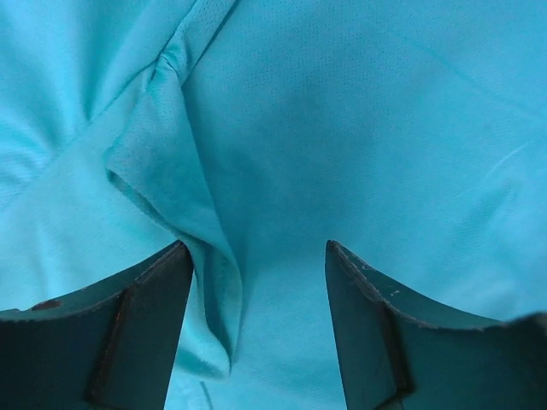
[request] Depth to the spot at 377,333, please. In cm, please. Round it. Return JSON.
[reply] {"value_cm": 8}
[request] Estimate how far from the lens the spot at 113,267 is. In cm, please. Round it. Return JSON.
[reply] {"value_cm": 17}
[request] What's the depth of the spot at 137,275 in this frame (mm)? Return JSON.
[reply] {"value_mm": 98}
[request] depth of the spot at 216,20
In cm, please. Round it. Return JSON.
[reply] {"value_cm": 14}
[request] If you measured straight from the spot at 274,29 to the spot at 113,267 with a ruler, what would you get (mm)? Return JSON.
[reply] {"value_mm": 136}
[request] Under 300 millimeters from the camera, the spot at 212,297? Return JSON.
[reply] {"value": true}
